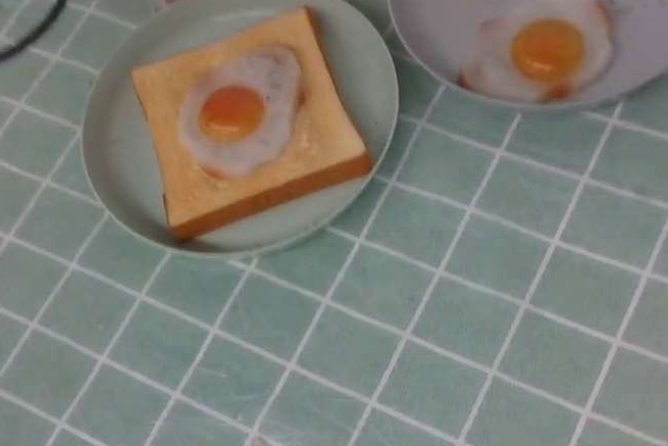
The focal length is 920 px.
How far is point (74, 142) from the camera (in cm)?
57.5
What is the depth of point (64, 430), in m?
0.492
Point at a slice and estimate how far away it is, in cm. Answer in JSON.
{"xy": [323, 158], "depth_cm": 50.8}
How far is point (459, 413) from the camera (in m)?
0.457
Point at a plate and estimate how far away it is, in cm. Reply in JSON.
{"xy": [218, 10], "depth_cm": 57.8}
